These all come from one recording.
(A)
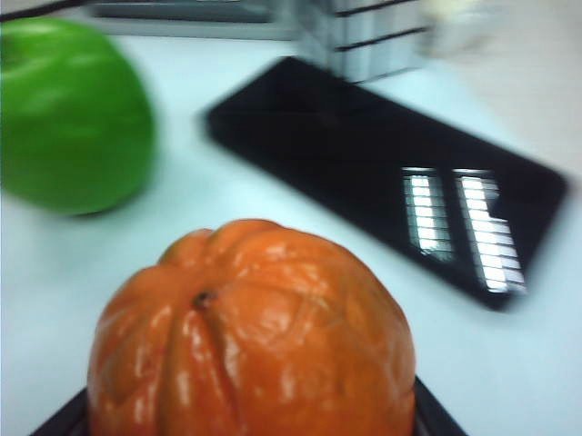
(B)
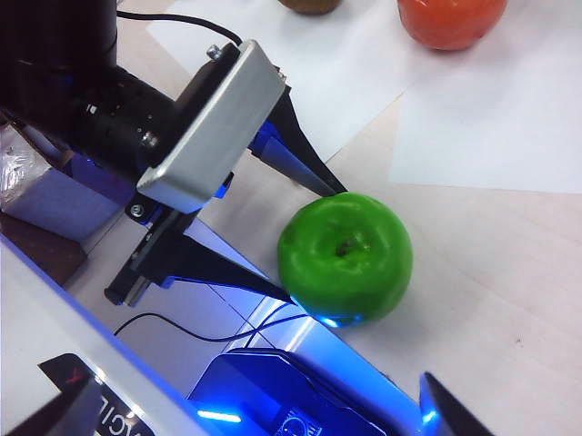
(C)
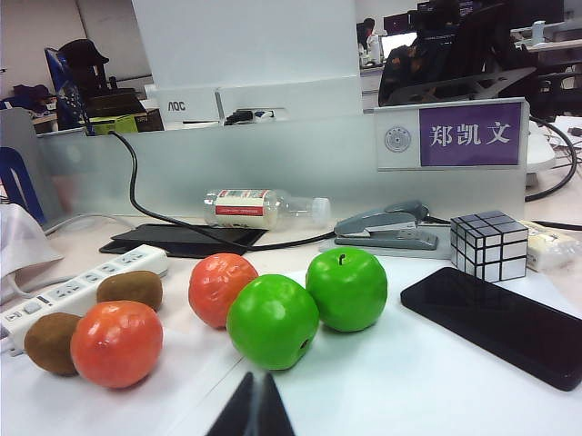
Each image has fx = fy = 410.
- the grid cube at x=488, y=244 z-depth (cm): 42.8
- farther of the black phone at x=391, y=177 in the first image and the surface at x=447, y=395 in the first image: black phone at x=391, y=177 in the first image
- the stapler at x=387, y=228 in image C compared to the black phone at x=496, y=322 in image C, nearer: black phone
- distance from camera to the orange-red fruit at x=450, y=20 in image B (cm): 28.6
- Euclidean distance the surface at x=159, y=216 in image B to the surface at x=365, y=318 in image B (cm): 12.3
